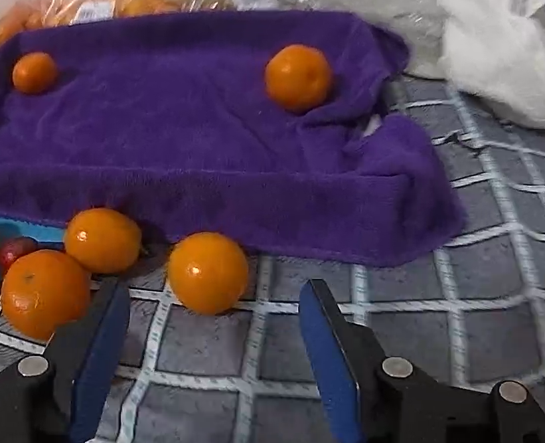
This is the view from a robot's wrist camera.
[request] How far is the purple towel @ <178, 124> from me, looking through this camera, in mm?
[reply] That's 255 millimetres.
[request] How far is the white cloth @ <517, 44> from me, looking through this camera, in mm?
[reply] That's 222 millimetres.
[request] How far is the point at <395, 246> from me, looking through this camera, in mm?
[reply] That's 183 millimetres.
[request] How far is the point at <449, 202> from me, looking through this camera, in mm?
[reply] That's 193 millimetres.
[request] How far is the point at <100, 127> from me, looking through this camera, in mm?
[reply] That's 256 millimetres.
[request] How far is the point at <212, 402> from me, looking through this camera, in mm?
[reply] That's 144 millimetres.
